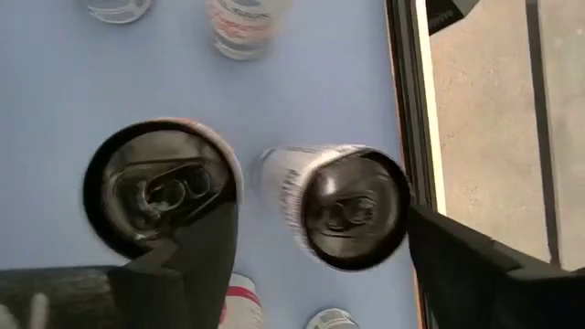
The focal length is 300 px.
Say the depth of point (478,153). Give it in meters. 1.280 meters.
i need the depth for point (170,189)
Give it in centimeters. 10.7 centimeters.
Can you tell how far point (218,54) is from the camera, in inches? 9.9 inches.
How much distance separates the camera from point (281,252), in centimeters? 28.1 centimeters.
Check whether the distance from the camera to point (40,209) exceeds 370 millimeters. No.
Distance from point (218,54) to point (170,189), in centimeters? 17.9 centimeters.
